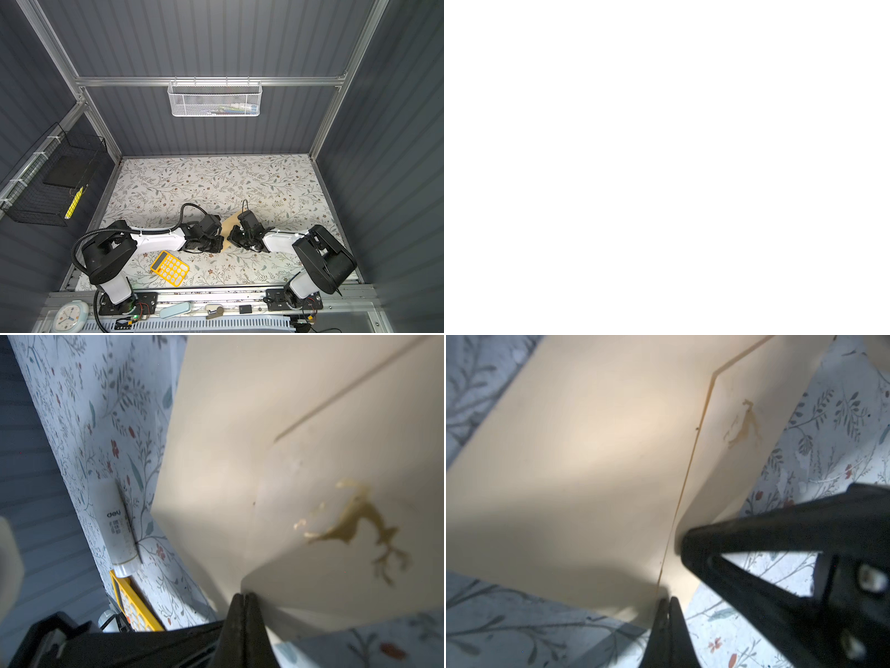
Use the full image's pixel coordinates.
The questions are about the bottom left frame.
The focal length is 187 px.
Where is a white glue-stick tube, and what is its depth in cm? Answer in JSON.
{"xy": [118, 531], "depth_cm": 18.8}
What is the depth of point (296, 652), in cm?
8.4
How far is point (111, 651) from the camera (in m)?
0.090
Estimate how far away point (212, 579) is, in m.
0.116
